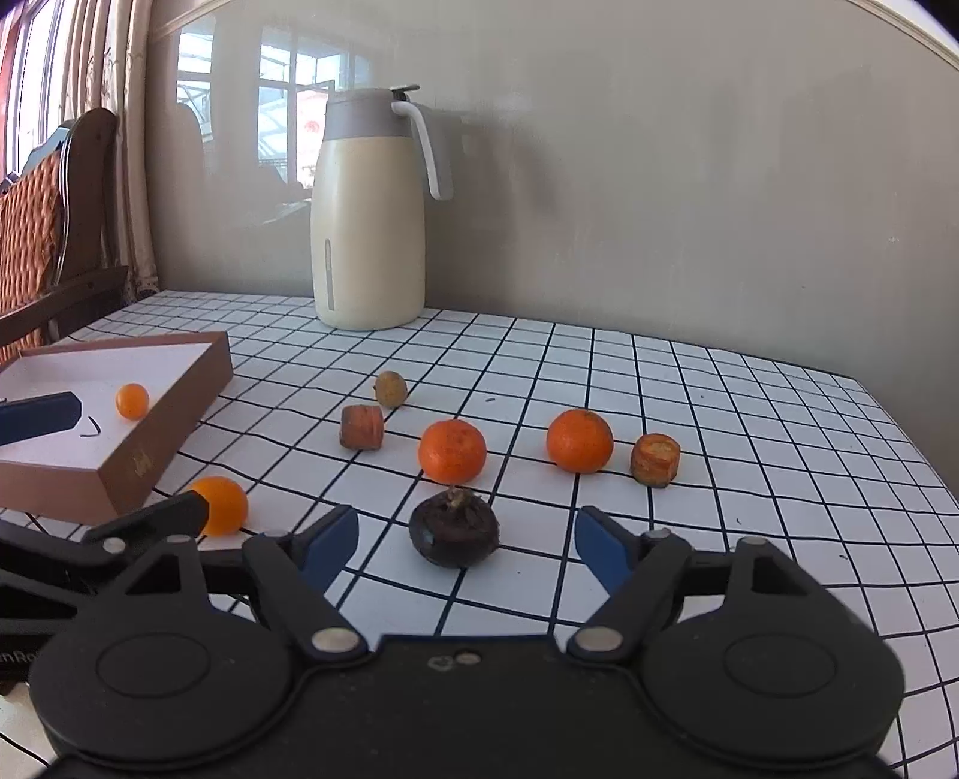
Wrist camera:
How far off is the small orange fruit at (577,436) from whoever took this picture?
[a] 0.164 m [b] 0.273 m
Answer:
[b] 0.273 m
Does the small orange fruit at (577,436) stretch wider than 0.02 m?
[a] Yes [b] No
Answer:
[a] Yes
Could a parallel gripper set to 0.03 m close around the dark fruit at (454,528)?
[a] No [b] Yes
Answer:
[a] No
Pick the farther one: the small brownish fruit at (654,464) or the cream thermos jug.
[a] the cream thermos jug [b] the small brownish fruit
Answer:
[a] the cream thermos jug
